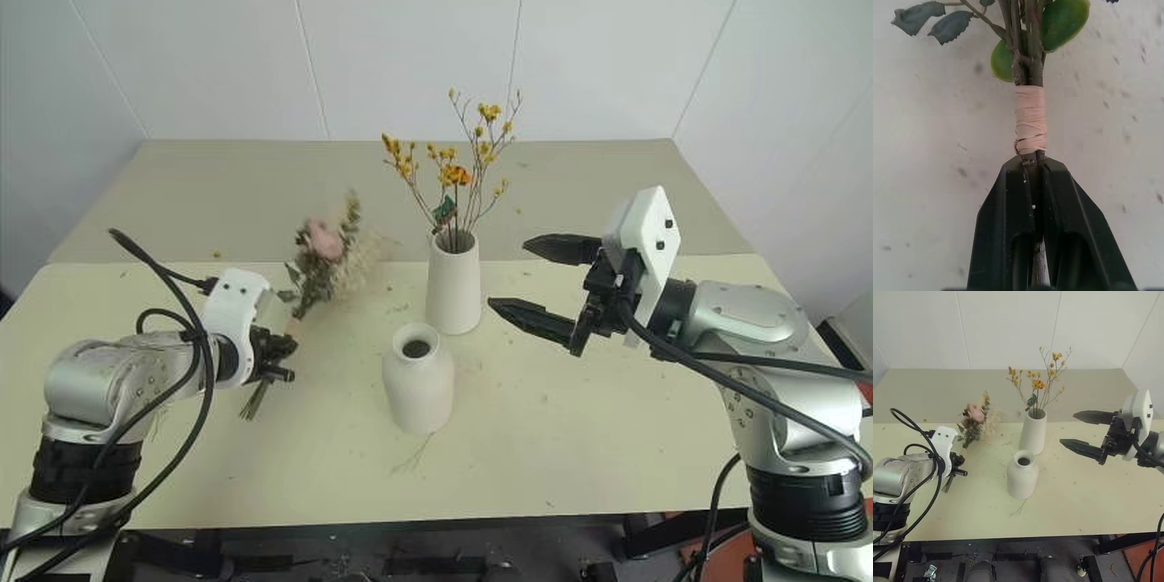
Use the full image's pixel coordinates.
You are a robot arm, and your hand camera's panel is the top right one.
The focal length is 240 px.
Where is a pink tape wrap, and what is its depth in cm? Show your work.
Location: (1030, 118)
Opposite edges: (1030, 85), (1030, 153)
Size in the image = 153 - 85 = 68 px
Actual size ≈ 2.6 cm
Depth = focal length · actual size / size in the image = 240 · 2.6 / 68 = 9.2 cm
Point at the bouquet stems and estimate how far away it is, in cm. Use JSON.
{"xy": [1025, 55], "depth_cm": 9.4}
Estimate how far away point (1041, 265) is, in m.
0.076
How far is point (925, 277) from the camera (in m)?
0.120
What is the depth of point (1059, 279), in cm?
6.7
